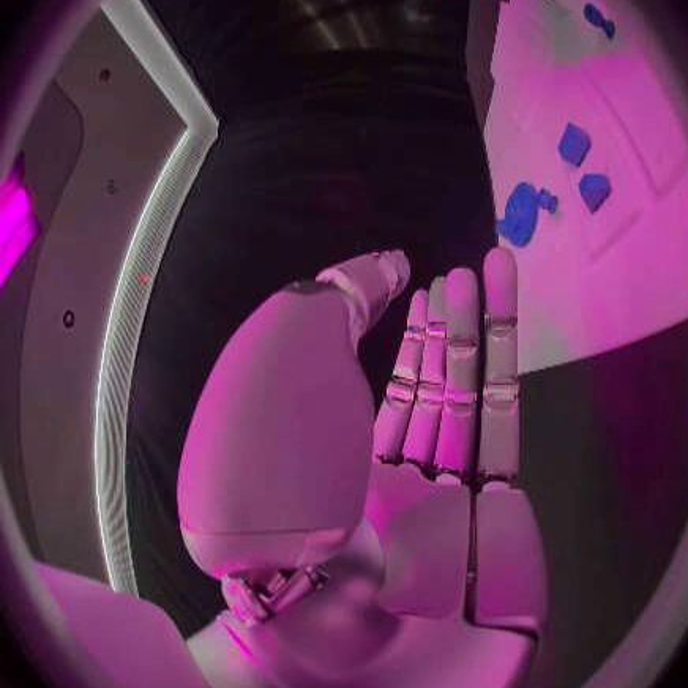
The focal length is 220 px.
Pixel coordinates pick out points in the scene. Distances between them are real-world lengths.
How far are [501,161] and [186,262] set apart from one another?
4.181 ft

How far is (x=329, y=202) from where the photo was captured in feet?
2.572

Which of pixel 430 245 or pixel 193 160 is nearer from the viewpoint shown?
pixel 430 245

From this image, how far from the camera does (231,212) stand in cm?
90.2

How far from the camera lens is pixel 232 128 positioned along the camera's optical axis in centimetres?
113.5

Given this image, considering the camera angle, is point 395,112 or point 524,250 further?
point 395,112

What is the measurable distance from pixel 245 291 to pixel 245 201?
42.2 centimetres

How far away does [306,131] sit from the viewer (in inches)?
36.00

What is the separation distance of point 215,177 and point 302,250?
0.880m

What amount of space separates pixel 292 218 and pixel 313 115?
645 mm

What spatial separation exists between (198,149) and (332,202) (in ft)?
4.209

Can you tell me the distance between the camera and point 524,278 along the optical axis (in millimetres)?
181

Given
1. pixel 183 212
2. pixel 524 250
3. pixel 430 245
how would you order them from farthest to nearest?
pixel 183 212
pixel 430 245
pixel 524 250

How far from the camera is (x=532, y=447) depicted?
14.3 centimetres

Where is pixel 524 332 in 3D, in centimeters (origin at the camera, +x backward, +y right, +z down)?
(-18.1, 19.9, -0.9)

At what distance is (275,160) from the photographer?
0.915 meters

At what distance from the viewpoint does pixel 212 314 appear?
31.61 inches

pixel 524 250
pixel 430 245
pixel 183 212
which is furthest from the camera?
pixel 183 212

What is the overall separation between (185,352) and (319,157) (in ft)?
3.123

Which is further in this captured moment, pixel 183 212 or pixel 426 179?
pixel 183 212

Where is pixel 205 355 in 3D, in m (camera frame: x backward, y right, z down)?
(-0.779, -0.576, 0.042)

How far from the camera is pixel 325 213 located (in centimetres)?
77.7

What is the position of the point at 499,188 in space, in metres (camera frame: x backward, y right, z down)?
(-0.236, 0.238, -0.192)
